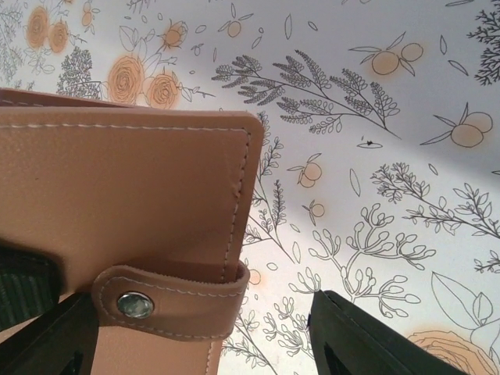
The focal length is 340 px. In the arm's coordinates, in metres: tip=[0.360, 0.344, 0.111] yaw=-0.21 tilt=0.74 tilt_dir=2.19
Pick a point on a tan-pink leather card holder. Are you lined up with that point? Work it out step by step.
Tan-pink leather card holder: pixel (105, 185)
Spot straight below the gripper: (207, 309)
Gap right in the picture: about -0.003 m
Gap up in the picture: about 0.034 m
Picture right, in the arm's axes = (cos(yaw), sin(yaw)) = (cos(-0.21), sin(-0.21)) = (0.978, -0.208)
Picture up, in the arm's axes = (-sin(yaw), cos(yaw)) = (0.208, 0.978)
Move = gap right * picture right + gap up * picture up = -0.003 * (0.978, -0.208) + 0.034 * (0.208, 0.978) = (0.004, 0.034) m
New position = tip + move = (0.360, 0.344) + (0.004, 0.034) = (0.364, 0.378) m
Distance to move = sqrt(0.004^2 + 0.034^2) = 0.034 m
Lined up (within 0.02 m)? 0.034 >= 0.02, so no
